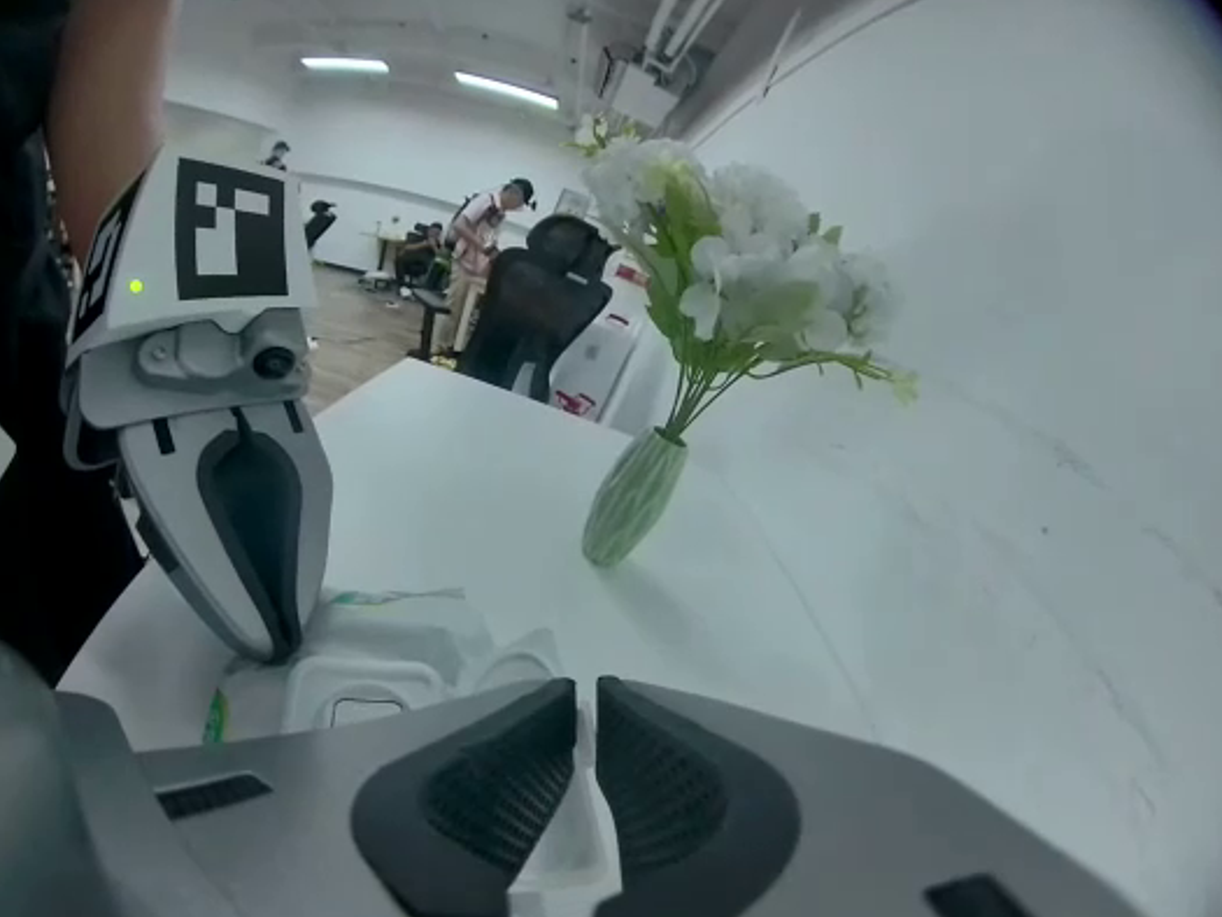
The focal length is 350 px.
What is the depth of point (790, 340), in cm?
14.5
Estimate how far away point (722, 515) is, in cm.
53.6
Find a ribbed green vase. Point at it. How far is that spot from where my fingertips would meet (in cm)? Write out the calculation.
Where the fingertips would meet: pixel (560, 666), depth ≈ 10.7 cm
Ribbed green vase: pixel (636, 489), depth ≈ 27.2 cm
Ahead = object depth - fingertip depth = 27.2 - 10.7 = 16.5 cm
Right of the fingertips ≈ 5.0 cm
Down from the fingertips ≈ -6.2 cm
Straight-line distance = √(ahead² + right² + down²) = √(16.5² + 5.0² + (-6.2)²) = 18.3 cm
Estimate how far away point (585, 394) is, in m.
1.816
